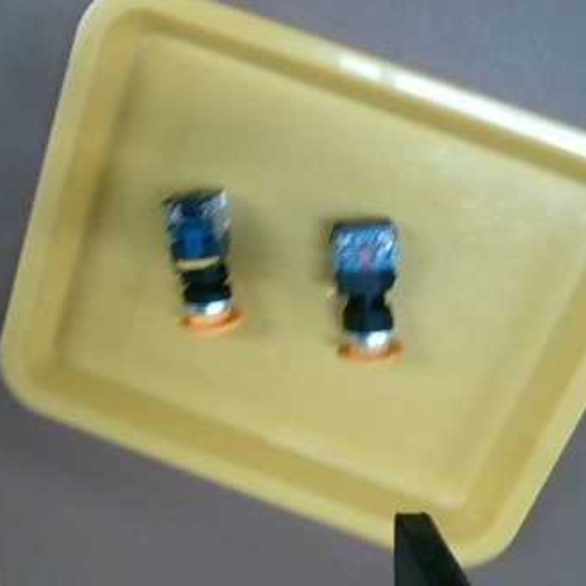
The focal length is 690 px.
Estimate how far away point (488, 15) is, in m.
0.360
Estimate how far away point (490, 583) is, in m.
0.446
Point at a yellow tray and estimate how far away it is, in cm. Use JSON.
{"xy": [540, 227], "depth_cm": 38.4}
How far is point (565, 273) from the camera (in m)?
0.389
